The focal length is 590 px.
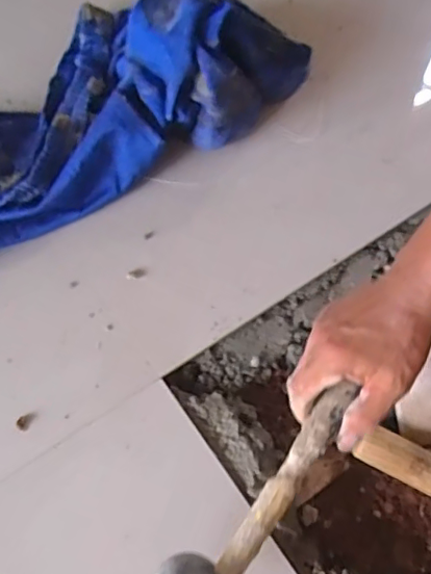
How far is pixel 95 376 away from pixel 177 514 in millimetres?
142

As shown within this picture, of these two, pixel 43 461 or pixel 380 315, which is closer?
pixel 380 315

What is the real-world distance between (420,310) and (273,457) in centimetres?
18.6

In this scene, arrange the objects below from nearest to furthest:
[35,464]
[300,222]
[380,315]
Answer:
[380,315] < [35,464] < [300,222]

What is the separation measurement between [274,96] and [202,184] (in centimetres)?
11.9

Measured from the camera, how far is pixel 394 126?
2.085 ft

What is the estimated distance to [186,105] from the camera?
1.848 feet

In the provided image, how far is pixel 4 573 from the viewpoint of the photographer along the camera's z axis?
44.4 centimetres

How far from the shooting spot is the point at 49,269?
0.55 m

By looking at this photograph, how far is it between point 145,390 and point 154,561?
14.4 centimetres

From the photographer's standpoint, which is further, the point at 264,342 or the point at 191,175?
the point at 191,175

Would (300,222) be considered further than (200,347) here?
Yes

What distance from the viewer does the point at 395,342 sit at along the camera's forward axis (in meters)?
0.39

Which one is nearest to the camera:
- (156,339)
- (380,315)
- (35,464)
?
(380,315)

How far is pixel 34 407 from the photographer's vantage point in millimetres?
503

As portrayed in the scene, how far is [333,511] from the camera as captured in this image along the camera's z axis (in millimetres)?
511

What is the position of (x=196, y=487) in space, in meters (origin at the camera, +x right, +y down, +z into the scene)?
(-0.016, 0.169, 0.473)

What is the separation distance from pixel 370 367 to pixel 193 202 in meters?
0.27

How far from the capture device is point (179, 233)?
0.57m

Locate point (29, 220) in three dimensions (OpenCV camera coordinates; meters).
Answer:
(-0.173, -0.059, 0.560)

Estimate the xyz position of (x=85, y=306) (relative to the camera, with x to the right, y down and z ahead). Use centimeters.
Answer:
(-12.0, 2.0, 54.3)

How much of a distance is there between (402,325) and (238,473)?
7.48 inches

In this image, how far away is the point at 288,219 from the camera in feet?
1.95
